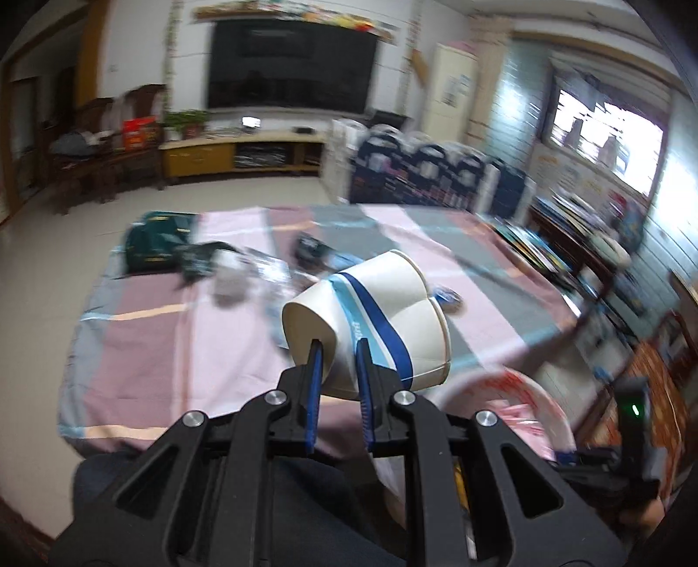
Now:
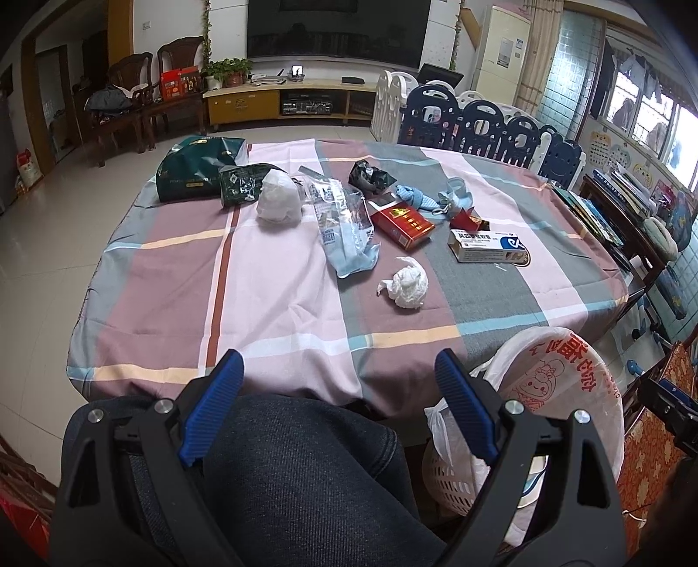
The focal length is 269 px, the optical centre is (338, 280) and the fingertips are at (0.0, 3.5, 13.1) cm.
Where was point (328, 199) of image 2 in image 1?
[271, 278]
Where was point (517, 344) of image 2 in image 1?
[449, 390]
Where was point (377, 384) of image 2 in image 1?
[322, 434]
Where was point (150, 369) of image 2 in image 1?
[134, 429]
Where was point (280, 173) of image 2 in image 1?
[229, 254]
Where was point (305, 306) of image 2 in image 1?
[255, 374]
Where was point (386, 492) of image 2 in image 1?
[347, 528]
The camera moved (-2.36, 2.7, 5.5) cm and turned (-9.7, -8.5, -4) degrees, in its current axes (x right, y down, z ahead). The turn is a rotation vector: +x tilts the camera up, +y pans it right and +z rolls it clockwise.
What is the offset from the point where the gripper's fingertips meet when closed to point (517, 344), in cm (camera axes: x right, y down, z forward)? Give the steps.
In image 1: (449, 390)
Lens distortion: too large to triangulate
Depth ≈ 24.2 cm
Right of the camera ≈ 19.8 cm
Down from the camera ≈ 7.1 cm
From the fingertips = (right, down, depth) - fingertips = (19.8, 7.1, 24.2) - (0.0, 3.5, 13.1) = (19.8, 3.6, 11.1) cm
Would closing now pinch that exact spot? no
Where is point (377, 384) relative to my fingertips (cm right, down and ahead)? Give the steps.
In image 1: (322, 434)
Lens distortion: too large to triangulate
Depth ≈ 23.2 cm
Right of the camera ≈ 3.6 cm
Down from the camera ≈ 9.6 cm
From the fingertips = (right, down, depth) - fingertips = (3.6, 9.6, 23.2) - (0.0, 3.5, 13.1) = (3.6, 6.1, 10.1) cm
Would closing now pinch that exact spot? no
